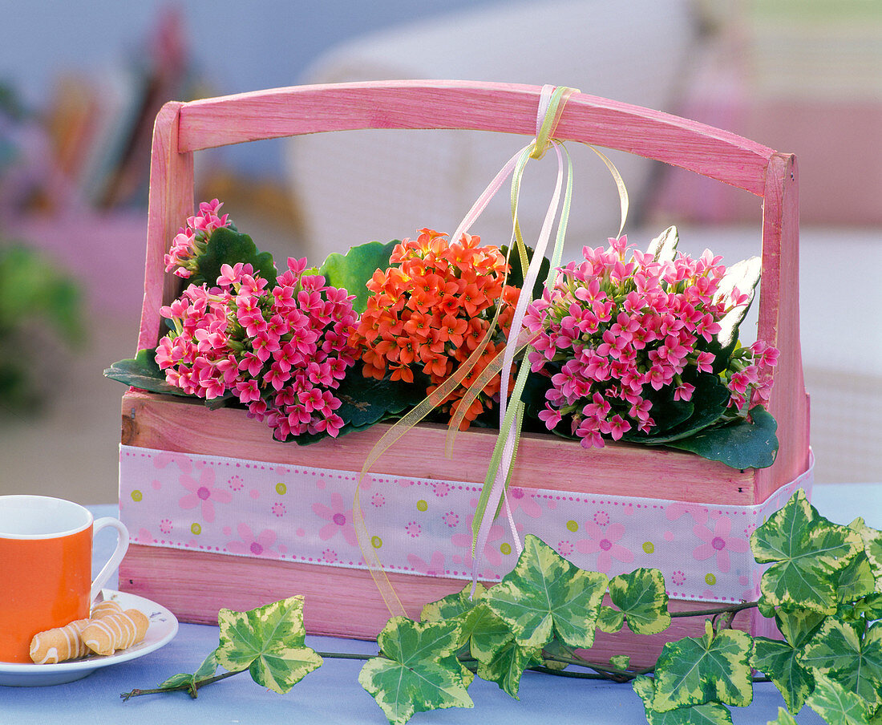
need width of the pink wooden basket
Reply in plain English.
roughly 29.7 centimeters

Find the distance between the curling ribbon at pixel [507, 354] and the camera. Reply in plain English.
Close to 71.0 centimeters.

To grasp the pink flower patterned ribbon at pixel [432, 524], what opening width is needed? Reply in plain English.
Looks like 4.3 centimeters.

